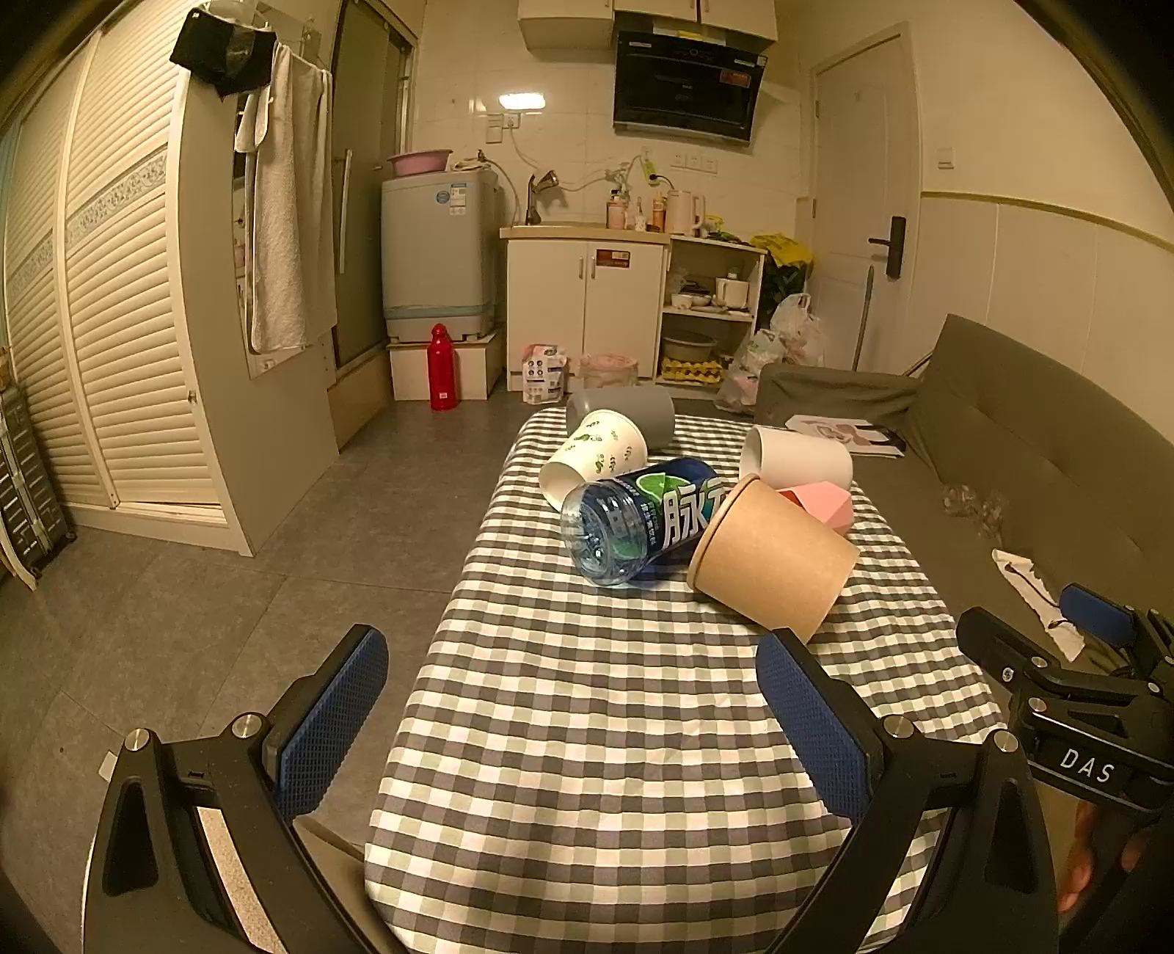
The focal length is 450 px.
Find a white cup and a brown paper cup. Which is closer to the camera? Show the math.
White cup: pixel (609, 445), depth ≈ 37.3 cm
Brown paper cup: pixel (764, 558), depth ≈ 24.1 cm
Compare the depths: 24.1 < 37.3
Answer: brown paper cup
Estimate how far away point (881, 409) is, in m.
1.129
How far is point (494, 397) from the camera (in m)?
2.074
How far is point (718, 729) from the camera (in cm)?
21.0
